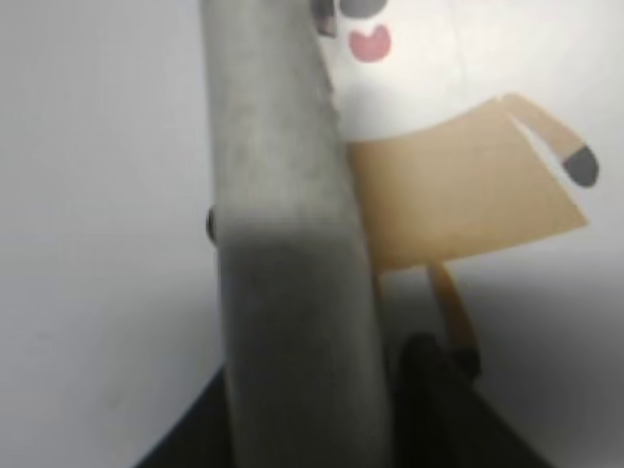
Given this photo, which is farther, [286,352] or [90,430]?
[90,430]

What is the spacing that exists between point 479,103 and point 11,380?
10.3 centimetres

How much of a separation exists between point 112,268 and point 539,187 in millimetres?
79

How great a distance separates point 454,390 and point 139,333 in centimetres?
6.5

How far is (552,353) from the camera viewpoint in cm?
12.0

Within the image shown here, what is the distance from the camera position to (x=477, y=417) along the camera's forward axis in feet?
0.295

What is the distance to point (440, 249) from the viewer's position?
0.403 ft

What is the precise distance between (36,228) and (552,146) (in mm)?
96

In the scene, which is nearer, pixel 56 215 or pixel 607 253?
pixel 607 253

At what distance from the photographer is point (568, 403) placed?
0.120 metres

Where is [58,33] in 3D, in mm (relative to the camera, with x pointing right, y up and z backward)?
(-47, 37, -137)

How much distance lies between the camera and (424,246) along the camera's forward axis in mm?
123

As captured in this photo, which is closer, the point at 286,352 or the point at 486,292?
the point at 286,352

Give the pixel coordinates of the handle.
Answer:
[284, 217]

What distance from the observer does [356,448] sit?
88 mm

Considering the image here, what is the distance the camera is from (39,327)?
14.2cm

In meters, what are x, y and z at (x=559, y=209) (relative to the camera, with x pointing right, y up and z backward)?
(0.041, 0.004, -0.118)

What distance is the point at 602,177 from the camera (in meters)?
0.116
